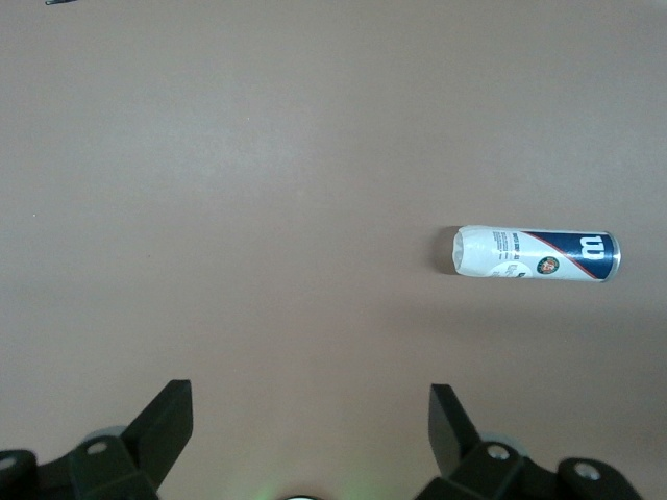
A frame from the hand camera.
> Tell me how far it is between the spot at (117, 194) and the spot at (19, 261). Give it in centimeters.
21 centimeters
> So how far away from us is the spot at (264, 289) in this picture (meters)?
0.65 meters
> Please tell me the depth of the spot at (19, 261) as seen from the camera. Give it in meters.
0.66 meters
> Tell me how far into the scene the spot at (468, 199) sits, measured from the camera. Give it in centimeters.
62 centimeters
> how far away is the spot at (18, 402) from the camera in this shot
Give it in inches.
28 inches
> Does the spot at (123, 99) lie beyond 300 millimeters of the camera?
Yes
